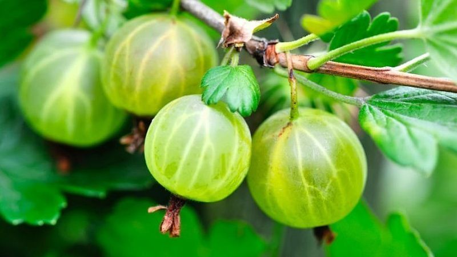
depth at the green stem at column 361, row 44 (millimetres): 111
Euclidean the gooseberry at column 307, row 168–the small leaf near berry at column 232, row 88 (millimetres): 17
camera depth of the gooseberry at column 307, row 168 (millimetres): 116
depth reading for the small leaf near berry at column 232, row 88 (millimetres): 112
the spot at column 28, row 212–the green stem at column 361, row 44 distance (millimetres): 76
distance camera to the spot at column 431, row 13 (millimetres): 107
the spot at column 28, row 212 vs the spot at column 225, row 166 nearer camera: spot at column 225, row 166
